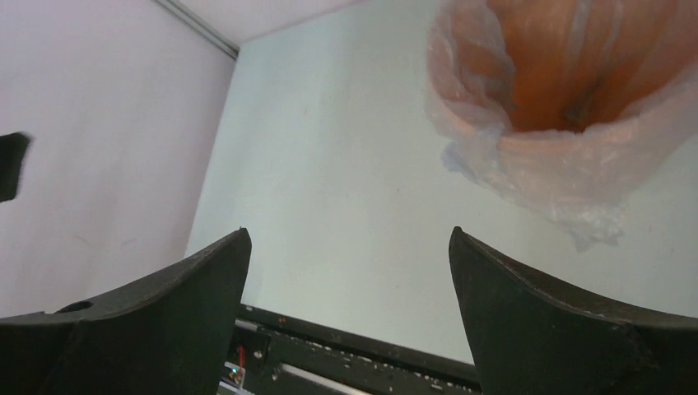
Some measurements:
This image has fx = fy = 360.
the orange bin at (568, 66) depth from viewpoint (mm) = 420
sideways alignment to the orange bin at (568, 66) (mm) = right by 261
